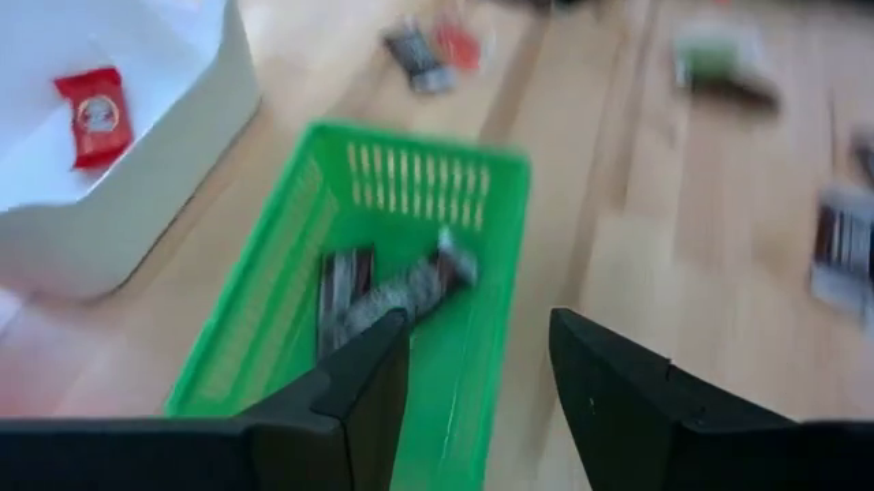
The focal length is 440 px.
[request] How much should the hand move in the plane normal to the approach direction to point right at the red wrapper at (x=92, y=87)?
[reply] 24.3 centimetres left and 5.7 centimetres up in the end effector's frame.
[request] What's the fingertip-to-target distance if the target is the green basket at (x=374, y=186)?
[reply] I'd put it at 15.1 centimetres.
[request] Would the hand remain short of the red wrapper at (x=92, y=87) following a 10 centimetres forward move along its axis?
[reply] yes
